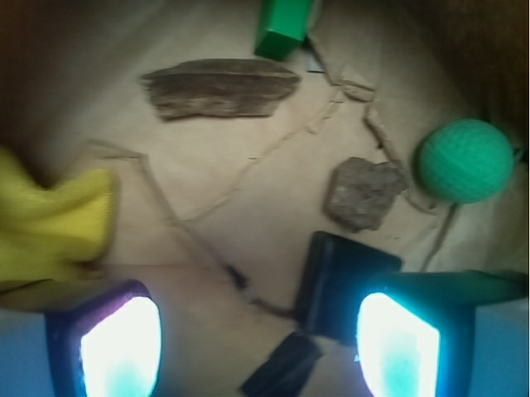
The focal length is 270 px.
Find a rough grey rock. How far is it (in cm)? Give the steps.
Position in the image: (362, 192)
Edges: (334, 170), (390, 208)
Size in pixels = sqrt((390 - 334)**2 + (208 - 170)**2) = 68 px
Actual size ~ 3.1 cm
Depth = focal length * actual size / size in pixels = 270 * 3.1 / 68 = 12.3 cm
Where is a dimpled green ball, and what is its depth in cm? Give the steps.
Position in the image: (464, 160)
Edges: (417, 174), (512, 149)
Size in pixels = sqrt((512 - 417)**2 + (174 - 149)**2) = 98 px
Actual size ~ 4.1 cm
Depth = focal length * actual size / size in pixels = 270 * 4.1 / 98 = 11.3 cm
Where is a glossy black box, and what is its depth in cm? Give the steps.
Position in the image: (336, 277)
Edges: (330, 337), (358, 243)
Size in pixels = sqrt((358 - 330)**2 + (337 - 243)**2) = 98 px
Actual size ~ 4.7 cm
Depth = focal length * actual size / size in pixels = 270 * 4.7 / 98 = 12.9 cm
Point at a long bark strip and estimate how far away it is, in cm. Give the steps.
Position in the image: (218, 86)
Edges: (147, 91), (298, 85)
Size in pixels = sqrt((298 - 147)**2 + (91 - 85)**2) = 151 px
Actual size ~ 6.7 cm
Depth = focal length * actual size / size in pixels = 270 * 6.7 / 151 = 12.0 cm
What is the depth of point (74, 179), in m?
0.11
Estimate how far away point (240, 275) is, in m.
0.14
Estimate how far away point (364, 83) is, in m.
0.13
